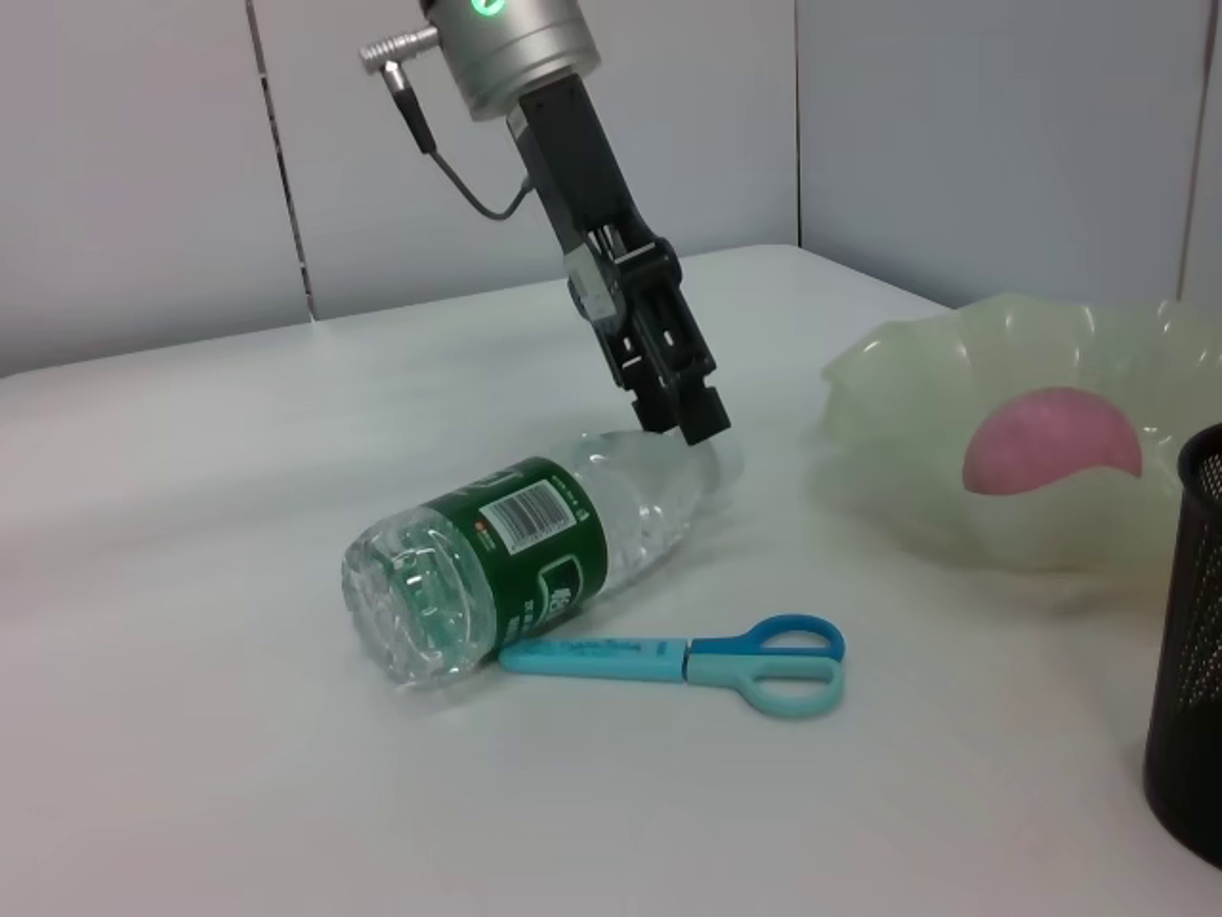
From the camera's viewpoint, on which side of the scissors is the bottle near (455, 577) not located: right or left? Answer: Right.
Tap the scissors on its left side, camera view. Does the scissors end up closer or farther, relative to the bottle near (455, 577)? Answer: Farther.
Does dragging the pen holder near (1186, 725) rightward take it away from the middle of the image? Answer: Yes.
